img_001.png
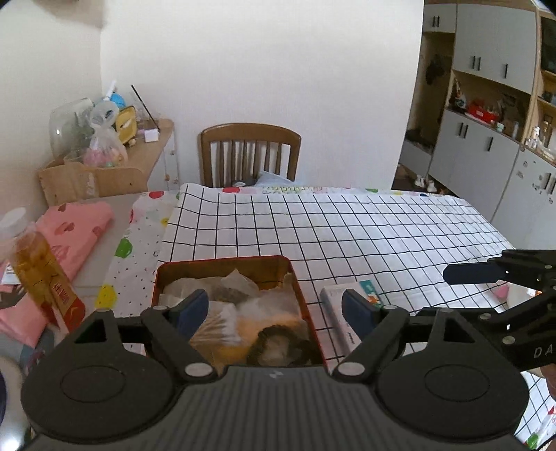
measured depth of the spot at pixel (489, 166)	1688 millimeters.
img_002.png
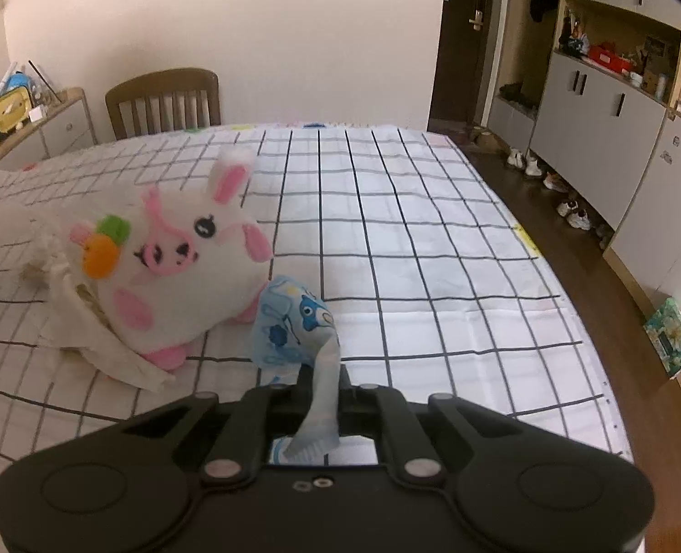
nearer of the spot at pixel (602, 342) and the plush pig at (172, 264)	The plush pig at (172, 264).
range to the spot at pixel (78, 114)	828 millimeters.
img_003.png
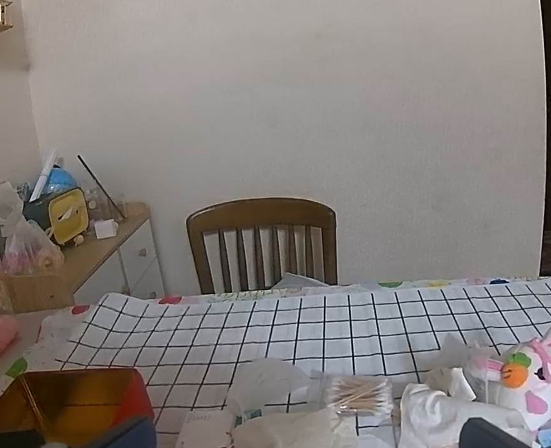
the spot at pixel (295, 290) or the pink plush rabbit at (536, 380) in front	The pink plush rabbit at (536, 380).
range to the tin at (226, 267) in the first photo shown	354 millimeters.
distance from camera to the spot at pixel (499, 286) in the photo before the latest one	250 millimeters.
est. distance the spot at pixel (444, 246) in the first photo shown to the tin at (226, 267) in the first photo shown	484 millimeters.
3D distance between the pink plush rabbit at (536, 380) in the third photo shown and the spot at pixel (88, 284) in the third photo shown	882 millimeters.
